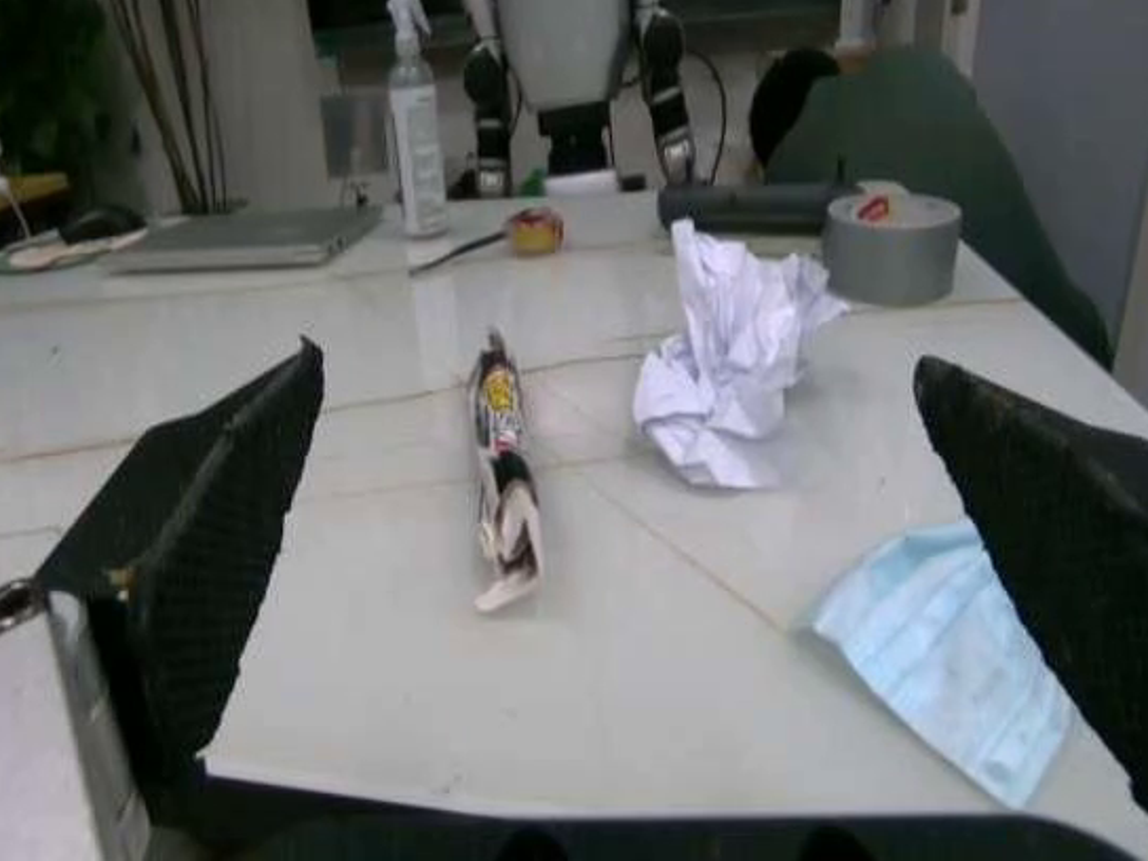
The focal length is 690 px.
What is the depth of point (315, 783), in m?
0.246
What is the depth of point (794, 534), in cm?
33.6
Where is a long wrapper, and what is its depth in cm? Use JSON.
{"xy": [503, 461], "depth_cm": 34.8}
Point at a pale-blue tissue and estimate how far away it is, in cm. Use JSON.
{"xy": [929, 659], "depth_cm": 26.4}
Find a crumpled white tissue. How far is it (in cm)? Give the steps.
Position in the image: (731, 366)
Edge pixels: (692, 482), (762, 259)
Size in the image = sqrt((762 - 692)^2 + (482 - 259)^2) = 234 px
Real size ≈ 15.0 cm
Distance from the camera = focal length * real size / size in the image = 690 * 15.0 / 234 = 44.2 cm
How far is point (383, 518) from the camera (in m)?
0.379
